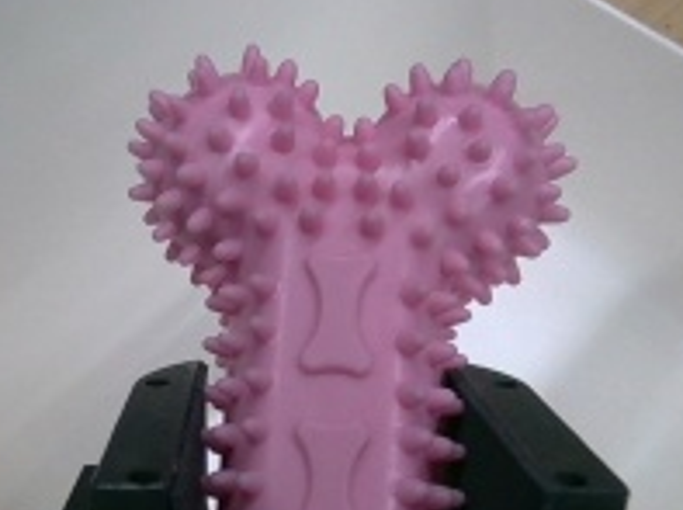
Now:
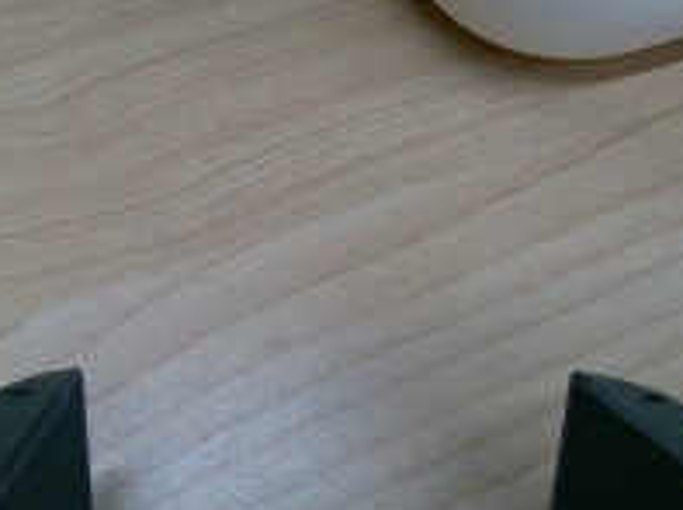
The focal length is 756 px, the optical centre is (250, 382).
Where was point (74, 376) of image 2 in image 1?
on the gripper
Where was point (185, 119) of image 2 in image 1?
out of view
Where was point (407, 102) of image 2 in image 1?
out of view
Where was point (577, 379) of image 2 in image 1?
on the gripper
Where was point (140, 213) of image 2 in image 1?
out of view
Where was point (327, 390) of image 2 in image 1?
out of view
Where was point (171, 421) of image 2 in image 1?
out of view
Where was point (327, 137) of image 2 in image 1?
out of view
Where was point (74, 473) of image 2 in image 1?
on the gripper
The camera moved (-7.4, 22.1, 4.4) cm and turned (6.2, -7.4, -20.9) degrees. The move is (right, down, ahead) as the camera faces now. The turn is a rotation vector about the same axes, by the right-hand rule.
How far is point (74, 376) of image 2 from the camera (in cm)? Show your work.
Match in image 1: it moves with the camera, so can't triangulate
Estimated depth ≈ 9.1 cm
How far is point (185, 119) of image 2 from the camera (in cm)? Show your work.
Match in image 1: out of view, so can't triangulate
Estimated depth ≈ 14.5 cm
